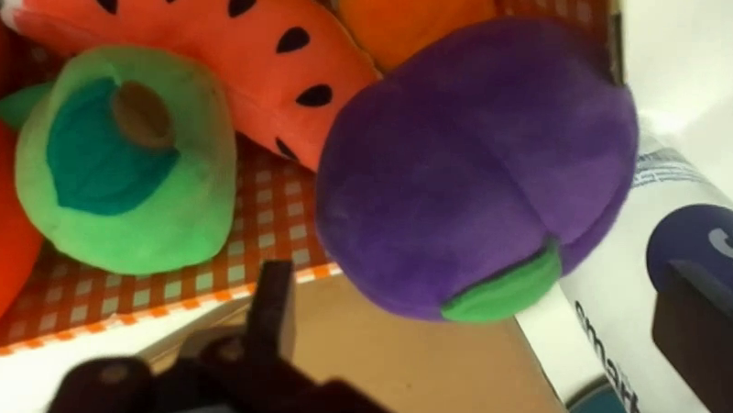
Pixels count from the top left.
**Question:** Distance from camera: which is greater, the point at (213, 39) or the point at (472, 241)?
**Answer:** The point at (213, 39) is deeper.

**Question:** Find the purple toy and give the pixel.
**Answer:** (469, 160)

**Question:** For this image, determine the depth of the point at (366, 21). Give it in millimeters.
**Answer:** Estimated at 226 mm.

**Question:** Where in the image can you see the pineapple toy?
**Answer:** I don't see the pineapple toy anywhere in the frame.

